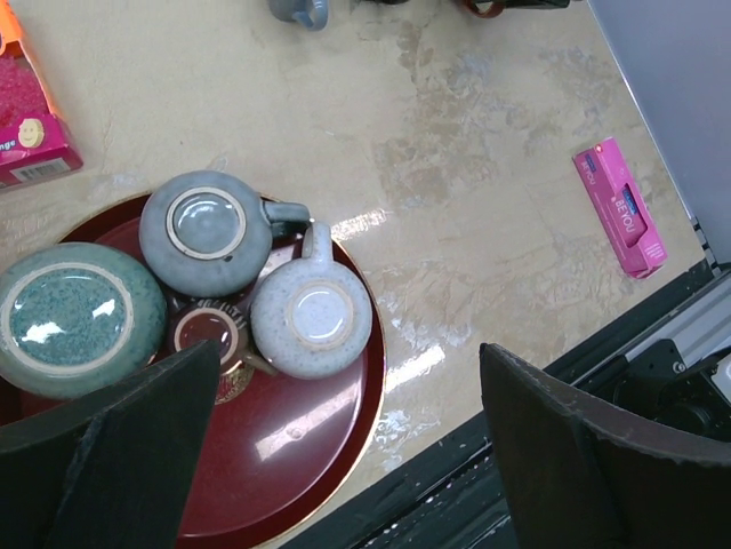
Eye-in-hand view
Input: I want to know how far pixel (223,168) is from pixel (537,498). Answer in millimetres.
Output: About 389 mm apart.
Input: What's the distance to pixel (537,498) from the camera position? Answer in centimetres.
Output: 9.9 cm, roughly.
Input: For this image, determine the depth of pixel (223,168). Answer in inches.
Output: Pixel (223,168) sits about 16.2 in away.
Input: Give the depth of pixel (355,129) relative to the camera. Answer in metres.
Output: I'd estimate 0.459 m.
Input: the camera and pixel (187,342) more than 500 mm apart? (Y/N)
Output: N
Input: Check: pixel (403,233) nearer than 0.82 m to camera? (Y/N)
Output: Y
